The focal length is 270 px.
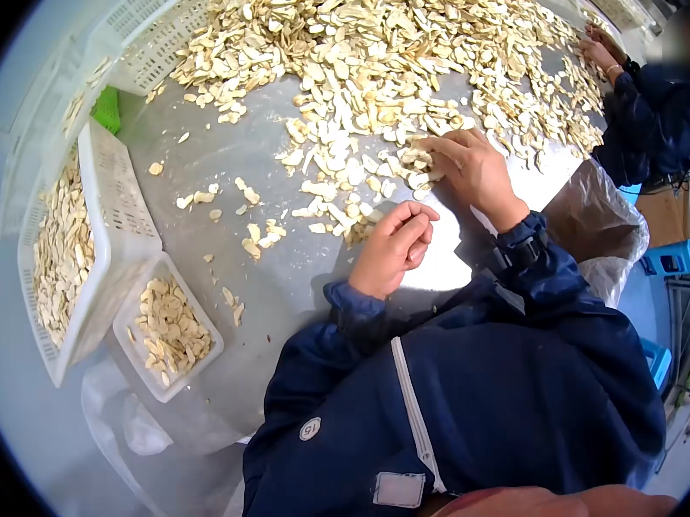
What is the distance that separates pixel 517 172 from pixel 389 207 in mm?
239

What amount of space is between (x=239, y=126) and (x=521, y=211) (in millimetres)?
464

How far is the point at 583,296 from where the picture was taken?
23.4 centimetres

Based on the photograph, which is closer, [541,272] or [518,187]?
[541,272]

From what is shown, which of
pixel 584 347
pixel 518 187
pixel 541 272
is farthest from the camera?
pixel 518 187

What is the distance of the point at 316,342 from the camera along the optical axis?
33.6cm

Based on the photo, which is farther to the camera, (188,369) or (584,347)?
(188,369)

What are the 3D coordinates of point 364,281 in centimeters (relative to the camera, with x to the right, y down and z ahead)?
(2.3, 2.8, 32.6)

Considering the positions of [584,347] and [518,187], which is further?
[518,187]

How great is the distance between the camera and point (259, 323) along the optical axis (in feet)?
1.314

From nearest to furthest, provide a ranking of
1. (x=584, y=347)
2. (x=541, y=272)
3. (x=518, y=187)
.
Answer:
(x=584, y=347), (x=541, y=272), (x=518, y=187)

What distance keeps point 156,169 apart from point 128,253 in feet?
0.630

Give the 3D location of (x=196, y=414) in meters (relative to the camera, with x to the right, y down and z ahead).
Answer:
(-0.314, 0.325, 0.419)

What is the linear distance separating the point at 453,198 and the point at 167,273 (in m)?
0.506

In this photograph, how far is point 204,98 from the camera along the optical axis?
0.392m

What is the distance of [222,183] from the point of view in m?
0.400

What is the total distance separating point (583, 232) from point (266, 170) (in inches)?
37.76

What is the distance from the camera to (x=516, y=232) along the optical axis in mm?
286

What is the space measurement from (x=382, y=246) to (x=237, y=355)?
305 mm

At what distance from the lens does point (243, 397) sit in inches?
16.23

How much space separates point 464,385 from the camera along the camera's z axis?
7.33 inches

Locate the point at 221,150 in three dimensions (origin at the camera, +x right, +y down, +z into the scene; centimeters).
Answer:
(-21.8, -18.5, 39.9)

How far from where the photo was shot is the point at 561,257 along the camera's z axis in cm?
26.6
